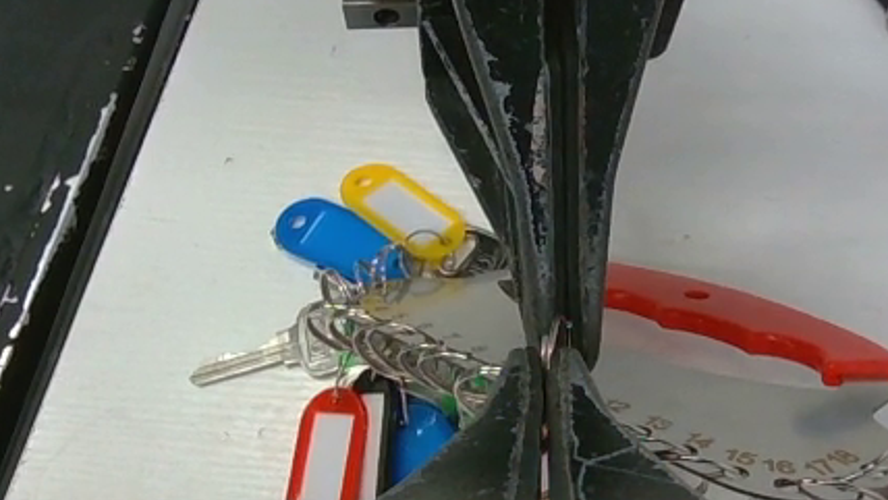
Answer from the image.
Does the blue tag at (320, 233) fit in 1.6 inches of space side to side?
yes
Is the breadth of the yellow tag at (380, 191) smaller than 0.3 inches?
no
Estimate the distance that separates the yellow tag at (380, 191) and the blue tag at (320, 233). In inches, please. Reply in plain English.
About 1 inch.
